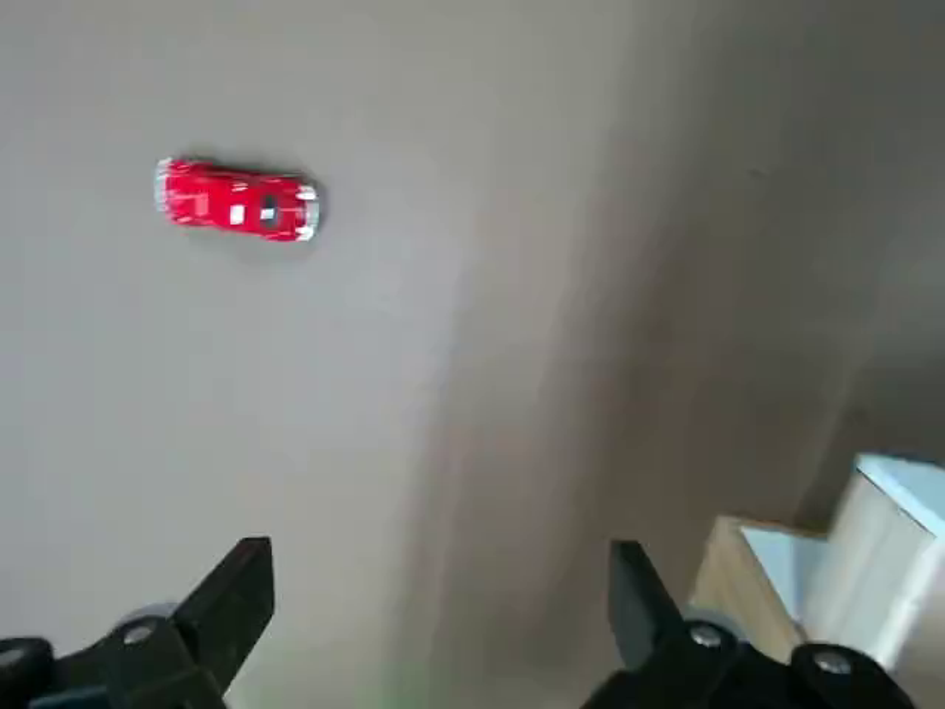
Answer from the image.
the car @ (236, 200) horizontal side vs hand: Left.
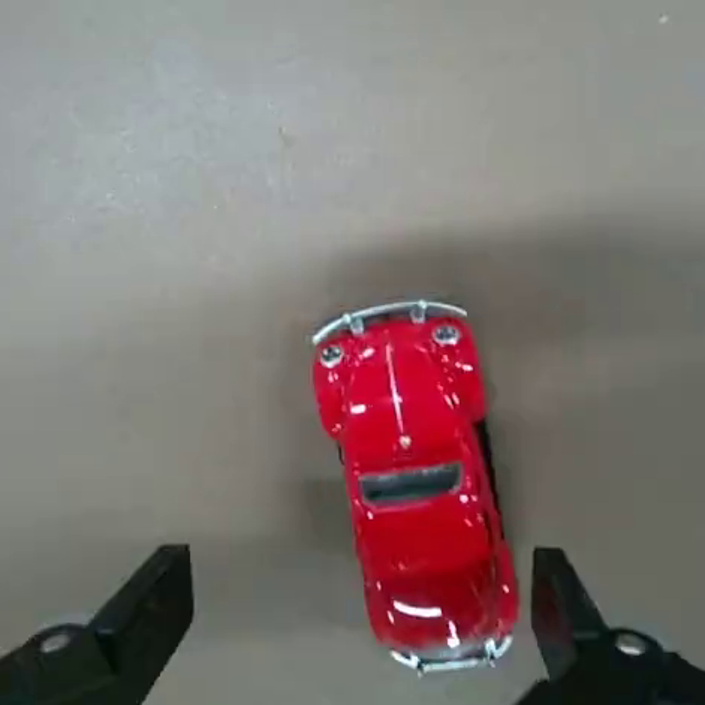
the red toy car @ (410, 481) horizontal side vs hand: Right.
